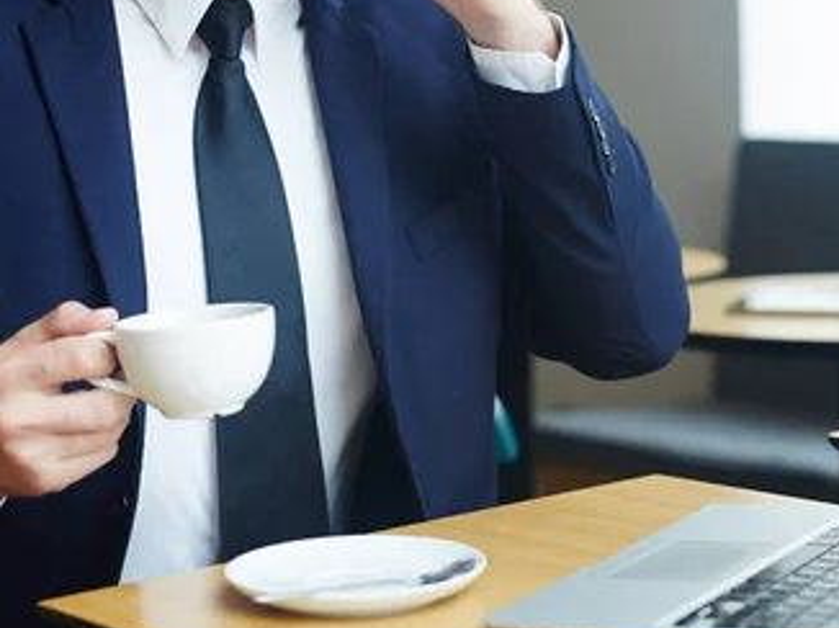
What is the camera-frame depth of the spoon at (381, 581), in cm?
120.8
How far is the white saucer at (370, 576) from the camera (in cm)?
123.2
